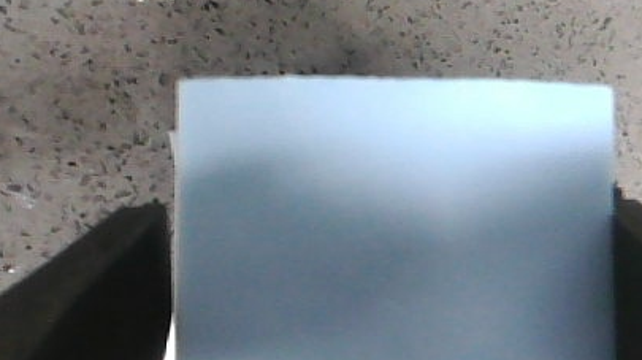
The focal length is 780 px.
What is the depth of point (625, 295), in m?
0.100
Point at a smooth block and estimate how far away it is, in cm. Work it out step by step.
Position in the image: (397, 286)
Endpoints: (179, 283), (611, 283)
Span in pixels = 611 − 179 = 432 px
Physical span ≈ 5.6 cm
Distance = focal length × physical span / span in pixels = 780 × 5.6 / 432 = 10.1 cm
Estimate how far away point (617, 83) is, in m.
0.253
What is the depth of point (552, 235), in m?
0.103
